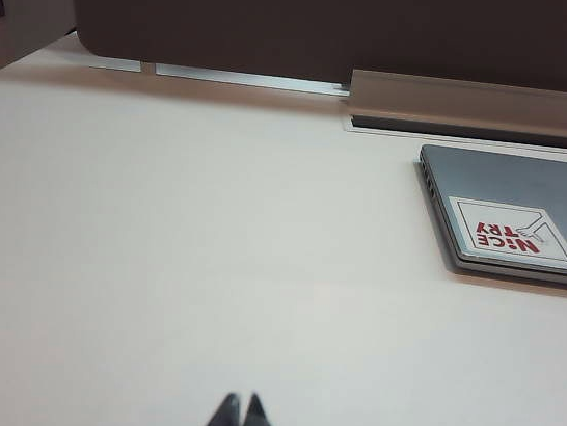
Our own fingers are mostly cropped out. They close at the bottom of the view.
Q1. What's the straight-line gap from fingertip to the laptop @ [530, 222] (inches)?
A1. Looks like 16.0in.

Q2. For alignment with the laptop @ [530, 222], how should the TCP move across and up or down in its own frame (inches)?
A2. Shift 8.9in to the right and 5.1in down.

